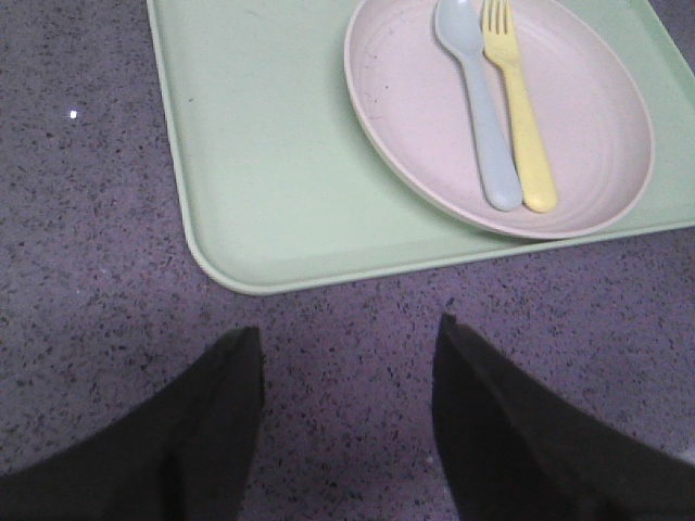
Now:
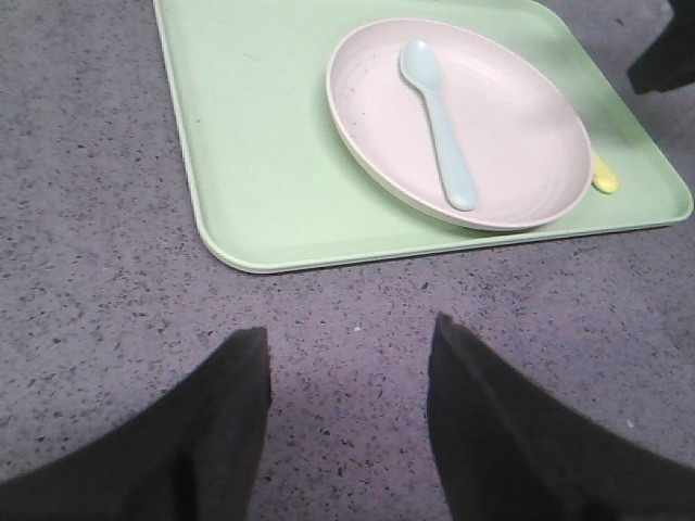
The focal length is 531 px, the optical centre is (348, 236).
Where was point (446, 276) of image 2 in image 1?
[475, 289]
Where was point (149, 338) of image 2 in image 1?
[130, 376]
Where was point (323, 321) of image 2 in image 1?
[332, 349]
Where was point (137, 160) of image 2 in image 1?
[117, 151]
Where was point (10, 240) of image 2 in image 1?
out of view
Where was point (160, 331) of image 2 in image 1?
[142, 368]
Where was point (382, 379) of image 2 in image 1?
[398, 417]
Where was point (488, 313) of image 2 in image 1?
[521, 333]
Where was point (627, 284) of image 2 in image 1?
[679, 294]
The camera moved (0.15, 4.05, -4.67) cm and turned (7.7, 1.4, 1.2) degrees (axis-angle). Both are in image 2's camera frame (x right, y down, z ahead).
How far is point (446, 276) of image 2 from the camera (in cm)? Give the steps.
Match in image 1: (475, 289)
Lens distortion: small
With the camera's turn undone = (475, 289) rotated by (-7.7, -1.4, -1.2) degrees = (466, 359)
Parallax in y = 359 - 276 = 83 px
Pixels from centre = 359 - 236 = 123 px
Depth = (focal length * move down - pixels from centre * move ahead) / parallax = (531 * 4.05 - 123 * (-4.67)) / 83 = (2150.55 - (-574.41)) / 83 = 2724.96 / 83 = 32.8 cm
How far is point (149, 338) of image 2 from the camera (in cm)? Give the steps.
Match in image 1: (130, 376)
Lens distortion: small
With the camera's turn undone = (130, 376) rotated by (-7.7, -1.4, -1.2) degrees = (108, 463)
Parallax in y = 463 - 338 = 125 px
Pixels from centre = 463 - 236 = 227 px
Depth = (focal length * move down - pixels from centre * move ahead) / parallax = (531 * 4.05 - 227 * (-4.67)) / 125 = (2150.55 - (-1060.09)) / 125 = 3210.64 / 125 = 25.7 cm
